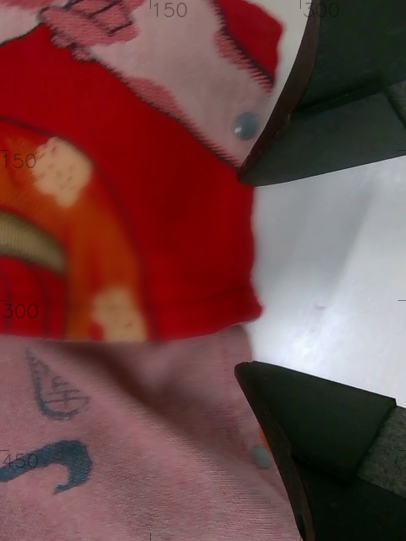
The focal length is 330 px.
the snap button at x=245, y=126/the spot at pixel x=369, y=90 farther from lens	the snap button at x=245, y=126
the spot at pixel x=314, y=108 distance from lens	7.4cm
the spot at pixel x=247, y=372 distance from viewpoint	13.6cm
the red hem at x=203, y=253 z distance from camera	18.1cm
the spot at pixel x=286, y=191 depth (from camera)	20.6cm
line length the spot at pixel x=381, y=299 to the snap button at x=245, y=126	14.0cm
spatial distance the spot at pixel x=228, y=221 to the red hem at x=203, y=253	2.5cm
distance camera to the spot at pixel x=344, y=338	21.7cm
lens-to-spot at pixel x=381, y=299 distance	21.6cm
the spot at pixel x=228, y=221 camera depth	19.1cm
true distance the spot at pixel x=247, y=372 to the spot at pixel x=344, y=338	11.1cm
